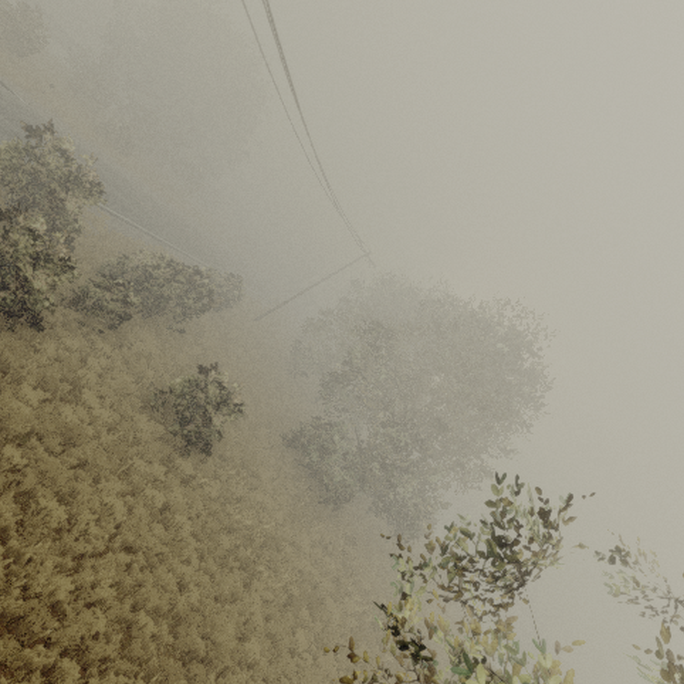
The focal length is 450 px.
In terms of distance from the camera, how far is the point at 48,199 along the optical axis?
15688mm

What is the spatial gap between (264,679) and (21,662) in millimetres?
6413

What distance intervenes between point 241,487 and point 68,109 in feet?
108

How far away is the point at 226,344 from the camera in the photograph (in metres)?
29.3

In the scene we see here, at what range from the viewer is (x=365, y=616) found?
59.9ft

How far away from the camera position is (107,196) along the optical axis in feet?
93.0

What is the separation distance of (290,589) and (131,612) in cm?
652

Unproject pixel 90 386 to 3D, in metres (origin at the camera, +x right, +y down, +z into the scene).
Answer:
(-7.47, 1.41, 14.11)

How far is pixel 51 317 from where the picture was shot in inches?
558

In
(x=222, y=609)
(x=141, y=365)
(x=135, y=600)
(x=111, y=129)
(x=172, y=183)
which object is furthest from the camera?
(x=172, y=183)

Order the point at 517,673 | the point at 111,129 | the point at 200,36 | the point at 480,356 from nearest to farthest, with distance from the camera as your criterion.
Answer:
the point at 517,673 < the point at 480,356 < the point at 111,129 < the point at 200,36

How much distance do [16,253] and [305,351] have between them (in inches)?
1056

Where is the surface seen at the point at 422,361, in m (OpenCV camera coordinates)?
(4.94, 1.26, 27.22)

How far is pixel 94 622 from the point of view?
27.6ft

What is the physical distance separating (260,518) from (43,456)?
28.0 feet

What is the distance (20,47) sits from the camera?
105 feet

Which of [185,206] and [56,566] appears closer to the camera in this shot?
[56,566]

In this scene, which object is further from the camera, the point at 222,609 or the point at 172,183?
the point at 172,183

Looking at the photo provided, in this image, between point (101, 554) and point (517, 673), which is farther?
point (101, 554)

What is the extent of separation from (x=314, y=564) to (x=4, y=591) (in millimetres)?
12221

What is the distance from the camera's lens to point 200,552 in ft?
42.7
